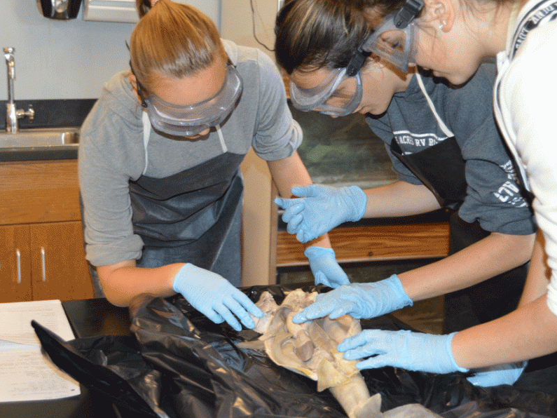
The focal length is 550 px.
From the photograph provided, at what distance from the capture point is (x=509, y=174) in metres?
1.26

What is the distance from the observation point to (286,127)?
5.81 ft

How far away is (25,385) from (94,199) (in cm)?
53

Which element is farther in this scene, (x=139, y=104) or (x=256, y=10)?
(x=256, y=10)

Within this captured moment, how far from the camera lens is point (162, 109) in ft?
4.14

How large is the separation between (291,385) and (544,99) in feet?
2.25

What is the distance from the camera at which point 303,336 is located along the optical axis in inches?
51.1

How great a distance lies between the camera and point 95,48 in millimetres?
3006

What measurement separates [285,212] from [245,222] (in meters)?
1.31

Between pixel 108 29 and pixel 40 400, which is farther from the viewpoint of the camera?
pixel 108 29

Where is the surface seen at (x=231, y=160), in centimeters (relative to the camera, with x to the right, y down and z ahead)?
(-15, -15, 172)

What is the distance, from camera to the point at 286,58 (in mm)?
1164

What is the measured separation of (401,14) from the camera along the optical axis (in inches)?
38.5

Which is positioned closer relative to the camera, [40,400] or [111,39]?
[40,400]

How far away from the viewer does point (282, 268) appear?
2.64 metres

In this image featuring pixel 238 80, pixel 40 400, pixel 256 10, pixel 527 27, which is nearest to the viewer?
pixel 527 27

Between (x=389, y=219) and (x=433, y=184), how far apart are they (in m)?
1.20

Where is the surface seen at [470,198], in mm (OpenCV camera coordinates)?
(476, -25, 1369)

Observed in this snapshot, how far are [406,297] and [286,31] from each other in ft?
2.30

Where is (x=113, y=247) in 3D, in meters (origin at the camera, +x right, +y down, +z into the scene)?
(-0.45, 0.11, 1.48)

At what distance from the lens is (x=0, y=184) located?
8.00 ft

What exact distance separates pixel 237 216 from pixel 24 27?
178 cm

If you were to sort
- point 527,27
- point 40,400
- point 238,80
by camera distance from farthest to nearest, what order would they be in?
point 238,80 → point 40,400 → point 527,27
